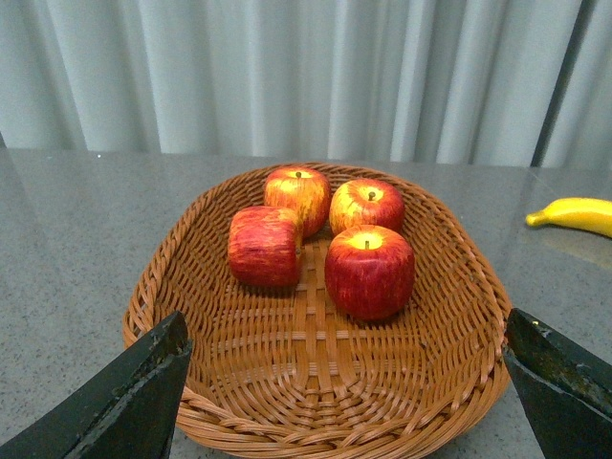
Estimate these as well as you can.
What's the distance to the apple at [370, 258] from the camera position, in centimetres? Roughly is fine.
About 26 cm.
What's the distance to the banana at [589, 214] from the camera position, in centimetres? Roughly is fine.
About 44 cm.
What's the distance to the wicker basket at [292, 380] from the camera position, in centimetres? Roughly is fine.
About 25 cm.
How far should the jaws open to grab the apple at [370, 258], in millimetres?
About 65 mm.
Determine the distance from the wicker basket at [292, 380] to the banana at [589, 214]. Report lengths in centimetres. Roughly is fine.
About 41 cm.
